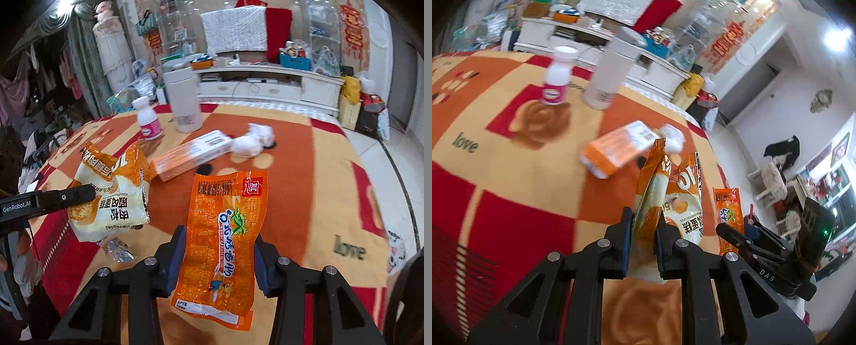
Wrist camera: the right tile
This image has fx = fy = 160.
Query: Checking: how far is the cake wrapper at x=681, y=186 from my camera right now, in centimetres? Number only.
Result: 13.9
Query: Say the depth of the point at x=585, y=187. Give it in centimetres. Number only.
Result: 20.3
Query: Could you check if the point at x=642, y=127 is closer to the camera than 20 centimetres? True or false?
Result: false
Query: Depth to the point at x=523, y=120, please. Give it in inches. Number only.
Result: 7.9
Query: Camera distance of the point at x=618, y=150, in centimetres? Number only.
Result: 23.8
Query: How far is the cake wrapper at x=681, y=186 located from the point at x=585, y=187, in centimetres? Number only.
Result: 12.6
